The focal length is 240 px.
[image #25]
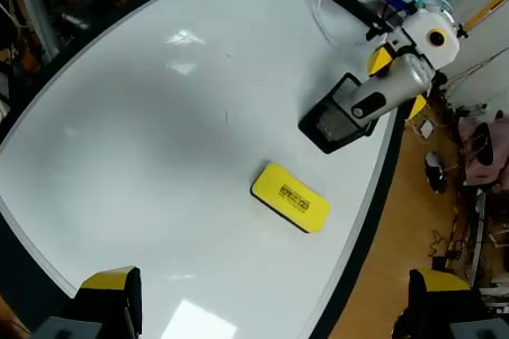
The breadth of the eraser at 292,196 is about 5 cm.
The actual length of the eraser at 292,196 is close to 11 cm.
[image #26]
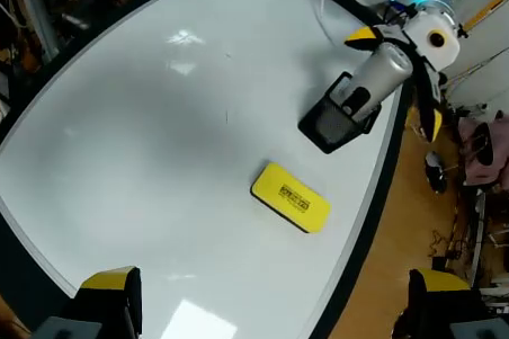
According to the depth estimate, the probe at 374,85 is 26 cm from the camera.
